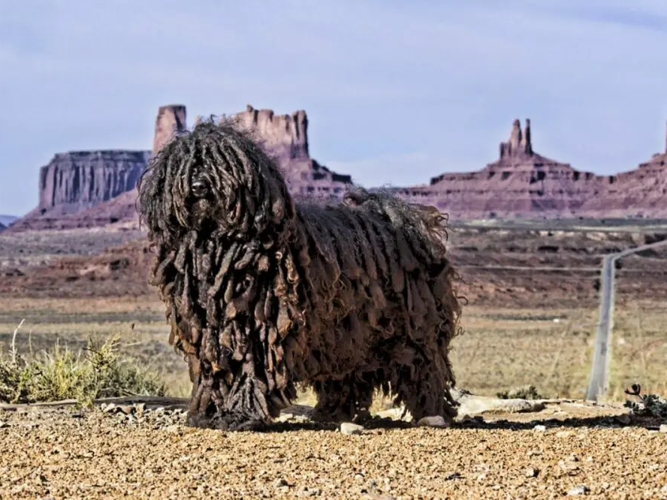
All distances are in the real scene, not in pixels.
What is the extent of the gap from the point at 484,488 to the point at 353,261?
343cm

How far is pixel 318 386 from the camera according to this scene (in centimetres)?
1209

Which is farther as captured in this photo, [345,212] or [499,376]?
[499,376]

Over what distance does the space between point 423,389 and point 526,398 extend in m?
5.35

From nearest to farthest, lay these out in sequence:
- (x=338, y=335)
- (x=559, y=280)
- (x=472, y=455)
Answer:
(x=472, y=455) → (x=338, y=335) → (x=559, y=280)

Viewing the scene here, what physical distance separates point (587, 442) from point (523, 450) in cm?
72

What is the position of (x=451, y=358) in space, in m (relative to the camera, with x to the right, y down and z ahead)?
(3.38, 3.10, 36.54)

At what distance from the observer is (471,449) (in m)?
9.89

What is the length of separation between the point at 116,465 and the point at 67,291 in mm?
70397

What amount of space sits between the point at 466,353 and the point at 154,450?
2923cm

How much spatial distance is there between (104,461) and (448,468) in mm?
2478

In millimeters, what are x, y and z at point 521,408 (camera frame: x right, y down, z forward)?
(2155, 1811, 14656)

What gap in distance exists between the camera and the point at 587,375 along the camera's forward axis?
31599mm

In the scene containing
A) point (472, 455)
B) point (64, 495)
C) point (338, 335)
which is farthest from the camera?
point (338, 335)

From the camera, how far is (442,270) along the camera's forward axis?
12.5 metres

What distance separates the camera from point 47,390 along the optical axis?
13.2 meters

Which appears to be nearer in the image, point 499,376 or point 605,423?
point 605,423

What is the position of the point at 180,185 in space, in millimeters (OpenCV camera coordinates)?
(-1264, -537, 10550)

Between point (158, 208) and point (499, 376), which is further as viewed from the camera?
point (499, 376)

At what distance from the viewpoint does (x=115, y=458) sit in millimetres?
9343

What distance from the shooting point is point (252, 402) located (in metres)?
10.8

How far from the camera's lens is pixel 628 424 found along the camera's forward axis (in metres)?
12.9

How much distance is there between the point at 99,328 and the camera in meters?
49.5
